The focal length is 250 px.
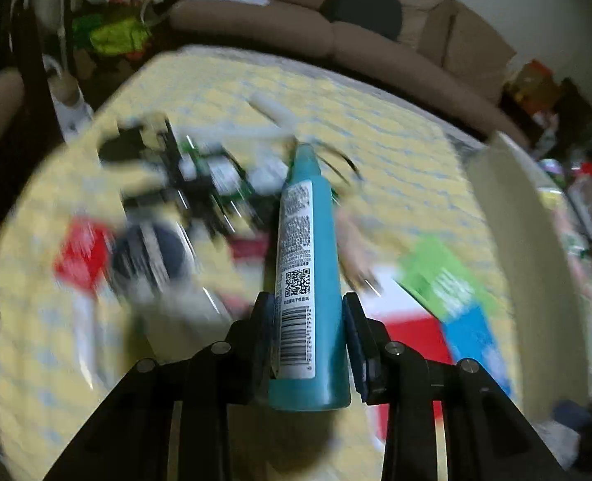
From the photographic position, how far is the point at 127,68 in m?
0.747

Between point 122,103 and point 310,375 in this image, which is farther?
point 122,103

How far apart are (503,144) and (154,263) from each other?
43.9 centimetres

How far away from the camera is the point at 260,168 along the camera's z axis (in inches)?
8.01

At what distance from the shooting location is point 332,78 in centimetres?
37.5

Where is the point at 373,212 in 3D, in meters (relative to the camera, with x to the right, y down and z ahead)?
(0.067, -0.025, 0.214)

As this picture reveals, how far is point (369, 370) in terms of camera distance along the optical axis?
7.1cm

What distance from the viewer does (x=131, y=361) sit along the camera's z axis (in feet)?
0.390

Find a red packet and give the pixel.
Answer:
[81,255]

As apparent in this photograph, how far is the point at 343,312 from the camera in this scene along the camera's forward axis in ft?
0.362

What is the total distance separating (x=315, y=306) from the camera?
107 mm

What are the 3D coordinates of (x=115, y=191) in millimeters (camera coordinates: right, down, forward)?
(-142, -38, 160)

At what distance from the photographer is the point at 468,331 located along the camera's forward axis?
0.617 feet

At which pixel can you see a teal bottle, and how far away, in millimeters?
(308, 259), 120 millimeters

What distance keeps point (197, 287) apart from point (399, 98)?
499 millimetres

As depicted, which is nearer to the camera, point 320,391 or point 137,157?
point 320,391

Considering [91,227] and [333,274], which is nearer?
[333,274]

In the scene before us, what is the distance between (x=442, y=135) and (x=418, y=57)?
87.0cm

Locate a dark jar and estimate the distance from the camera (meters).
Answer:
[147, 255], 0.135 meters

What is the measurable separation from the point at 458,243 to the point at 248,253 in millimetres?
212
